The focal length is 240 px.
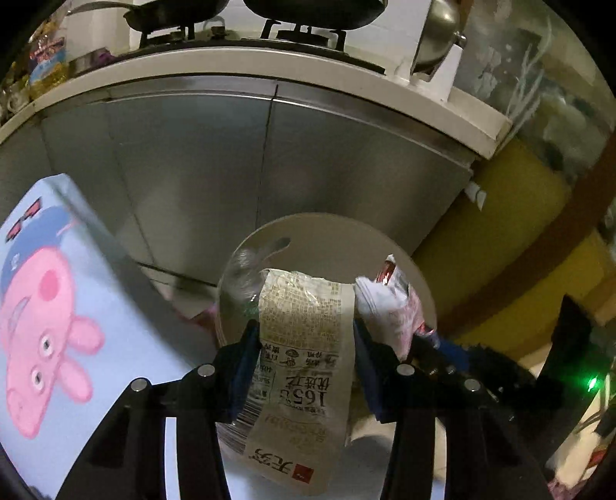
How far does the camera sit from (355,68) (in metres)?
0.232

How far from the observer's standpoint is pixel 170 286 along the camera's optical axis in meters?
0.826

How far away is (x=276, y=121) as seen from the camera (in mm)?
323

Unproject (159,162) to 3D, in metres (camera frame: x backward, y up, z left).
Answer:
(-0.397, 0.213, 0.307)

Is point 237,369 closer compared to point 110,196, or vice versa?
point 237,369

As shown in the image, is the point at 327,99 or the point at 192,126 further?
the point at 192,126

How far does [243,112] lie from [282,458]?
41.4 centimetres

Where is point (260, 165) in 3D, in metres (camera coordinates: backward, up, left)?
(-0.392, 0.176, 0.079)

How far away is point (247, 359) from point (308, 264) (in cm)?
22.3

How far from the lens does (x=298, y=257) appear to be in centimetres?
29.2

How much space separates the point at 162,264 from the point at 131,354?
0.724 m

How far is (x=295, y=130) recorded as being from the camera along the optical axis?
1.091 feet

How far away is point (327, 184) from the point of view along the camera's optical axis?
408 millimetres

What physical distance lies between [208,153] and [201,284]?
21.75 inches

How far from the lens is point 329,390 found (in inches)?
3.96

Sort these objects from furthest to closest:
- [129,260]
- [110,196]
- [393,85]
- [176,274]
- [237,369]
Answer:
[176,274]
[110,196]
[393,85]
[129,260]
[237,369]

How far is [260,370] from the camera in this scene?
0.105m
